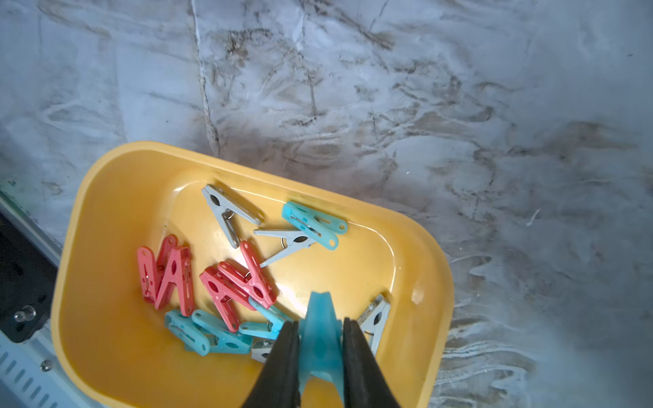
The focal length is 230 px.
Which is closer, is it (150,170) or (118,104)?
(150,170)

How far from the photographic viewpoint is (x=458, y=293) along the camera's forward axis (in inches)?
7.83

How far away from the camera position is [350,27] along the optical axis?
7.81 inches

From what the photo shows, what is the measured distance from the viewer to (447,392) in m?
0.20

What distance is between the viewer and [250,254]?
7.72 inches

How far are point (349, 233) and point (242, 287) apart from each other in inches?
3.97

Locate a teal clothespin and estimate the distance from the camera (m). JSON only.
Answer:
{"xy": [319, 338], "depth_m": 0.088}

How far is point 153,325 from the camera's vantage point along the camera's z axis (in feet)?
0.65

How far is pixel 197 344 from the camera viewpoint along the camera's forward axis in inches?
7.29

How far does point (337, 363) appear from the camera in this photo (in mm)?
83

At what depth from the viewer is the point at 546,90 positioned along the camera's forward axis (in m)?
0.19

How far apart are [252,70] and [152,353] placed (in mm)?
235

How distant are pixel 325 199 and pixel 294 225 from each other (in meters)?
0.07

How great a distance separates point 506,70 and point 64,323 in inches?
14.67

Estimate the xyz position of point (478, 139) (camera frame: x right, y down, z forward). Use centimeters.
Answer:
(13.3, -5.0, 19.4)

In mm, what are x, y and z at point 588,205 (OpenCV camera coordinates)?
(222, 2, 190)

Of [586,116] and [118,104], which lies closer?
[586,116]
